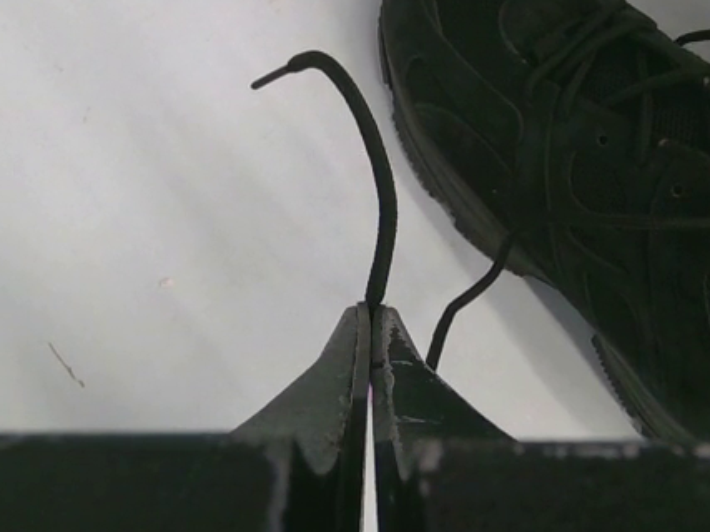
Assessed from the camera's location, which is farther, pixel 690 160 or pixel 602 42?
pixel 602 42

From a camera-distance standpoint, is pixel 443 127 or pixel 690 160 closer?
pixel 690 160

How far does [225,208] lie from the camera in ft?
0.996

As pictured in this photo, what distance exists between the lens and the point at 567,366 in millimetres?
296

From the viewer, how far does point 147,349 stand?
301mm

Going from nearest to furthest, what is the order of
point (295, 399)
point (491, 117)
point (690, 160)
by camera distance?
1. point (295, 399)
2. point (690, 160)
3. point (491, 117)

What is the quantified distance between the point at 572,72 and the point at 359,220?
0.384 ft

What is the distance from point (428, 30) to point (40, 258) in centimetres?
20.2

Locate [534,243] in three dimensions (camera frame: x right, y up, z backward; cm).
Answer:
(7.1, 0.9, -25.4)

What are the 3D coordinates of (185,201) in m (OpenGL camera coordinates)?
(-0.079, 0.030, -0.304)

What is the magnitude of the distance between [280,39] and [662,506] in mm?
305

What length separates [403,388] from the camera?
0.096 meters

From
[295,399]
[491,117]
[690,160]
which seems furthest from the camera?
[491,117]

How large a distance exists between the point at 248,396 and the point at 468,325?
10.5 centimetres

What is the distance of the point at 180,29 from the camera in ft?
1.014

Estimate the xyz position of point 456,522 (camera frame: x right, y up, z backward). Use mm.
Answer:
(5, -13, -32)

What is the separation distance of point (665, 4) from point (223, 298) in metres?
0.254

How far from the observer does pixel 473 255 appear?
0.984ft

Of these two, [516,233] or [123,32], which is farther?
[123,32]

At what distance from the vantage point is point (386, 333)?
0.409 feet

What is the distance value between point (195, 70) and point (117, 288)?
10.8 centimetres

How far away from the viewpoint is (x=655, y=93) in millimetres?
211

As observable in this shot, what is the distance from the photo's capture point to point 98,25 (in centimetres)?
31.0
